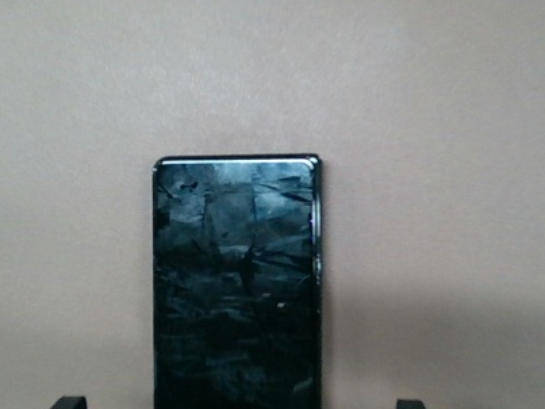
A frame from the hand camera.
Query: Tell me the distance from the viewpoint to the spot at (46, 267). Use cm.
Result: That's 24.3 centimetres.
Query: Tell me the distance from the viewpoint to the spot at (76, 272). Use cm.
Result: That's 24.1 centimetres.
Query: Tell me the distance from the viewpoint to the spot at (29, 79). Use cm.
Result: That's 24.4 centimetres.
Query: Tell me the distance from the viewpoint to the spot at (81, 50). Use cm.
Result: That's 24.0 centimetres.
Query: Tell me the distance from the viewpoint to the spot at (461, 211). Use cm.
Result: That's 21.8 centimetres.
